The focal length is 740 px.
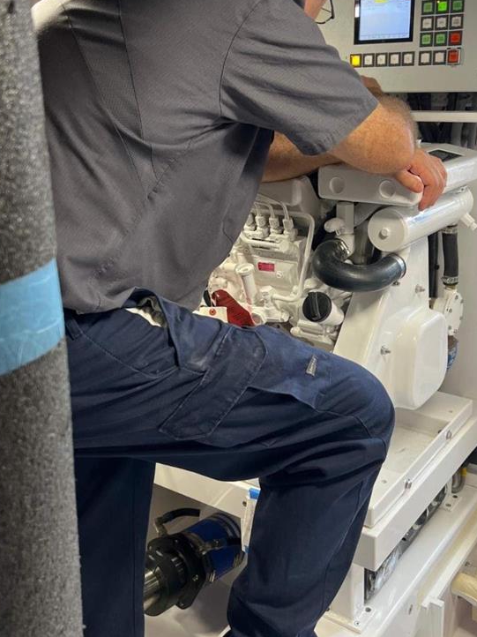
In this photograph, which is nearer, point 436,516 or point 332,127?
point 332,127

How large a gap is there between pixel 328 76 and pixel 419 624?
2.12 meters

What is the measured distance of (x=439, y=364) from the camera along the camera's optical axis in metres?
2.67

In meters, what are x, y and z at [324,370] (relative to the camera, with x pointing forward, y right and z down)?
(1.65, 0.19, 0.12)

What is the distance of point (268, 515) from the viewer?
5.90 ft

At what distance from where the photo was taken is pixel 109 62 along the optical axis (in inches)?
53.6

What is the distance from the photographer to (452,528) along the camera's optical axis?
2.98 meters

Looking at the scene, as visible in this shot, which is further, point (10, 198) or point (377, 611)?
point (377, 611)

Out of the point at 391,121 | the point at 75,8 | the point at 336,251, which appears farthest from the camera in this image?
the point at 336,251

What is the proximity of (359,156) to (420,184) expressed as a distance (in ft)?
1.11

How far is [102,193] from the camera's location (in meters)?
1.39

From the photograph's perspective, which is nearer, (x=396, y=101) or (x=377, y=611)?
(x=396, y=101)

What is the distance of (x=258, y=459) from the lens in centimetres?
172

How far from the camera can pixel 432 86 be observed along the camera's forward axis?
2.53 meters

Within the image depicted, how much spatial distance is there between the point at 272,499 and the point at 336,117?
3.01 ft

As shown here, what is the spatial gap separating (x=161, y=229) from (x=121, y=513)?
32.4 inches

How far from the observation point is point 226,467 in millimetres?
1732

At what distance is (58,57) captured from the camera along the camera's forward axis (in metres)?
1.38

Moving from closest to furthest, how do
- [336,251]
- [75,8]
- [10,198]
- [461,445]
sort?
[10,198]
[75,8]
[336,251]
[461,445]

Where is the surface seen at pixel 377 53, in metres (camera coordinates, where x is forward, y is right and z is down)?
(2.64, 0.51, -0.98)

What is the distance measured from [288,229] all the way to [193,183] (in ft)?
3.20

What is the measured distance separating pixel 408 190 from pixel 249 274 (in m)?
0.71

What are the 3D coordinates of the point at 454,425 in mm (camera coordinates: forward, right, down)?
(2955, 872, 432)
